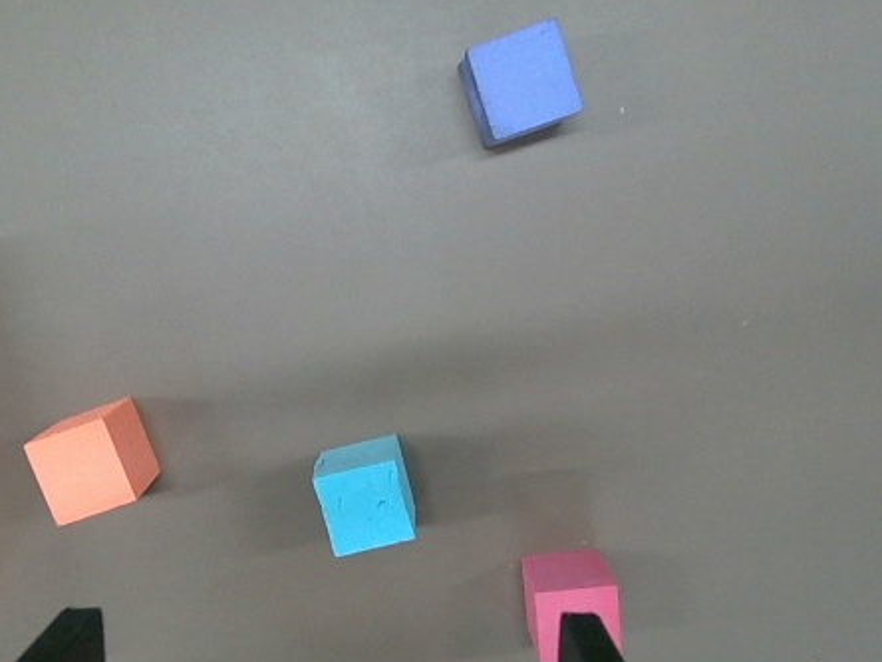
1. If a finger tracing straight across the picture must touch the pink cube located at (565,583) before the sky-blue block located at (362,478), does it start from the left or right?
right
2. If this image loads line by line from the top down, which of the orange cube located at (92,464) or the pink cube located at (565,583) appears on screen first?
the orange cube
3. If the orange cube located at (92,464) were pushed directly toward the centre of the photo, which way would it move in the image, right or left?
right
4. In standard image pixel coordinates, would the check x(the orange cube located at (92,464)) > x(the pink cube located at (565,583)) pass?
no
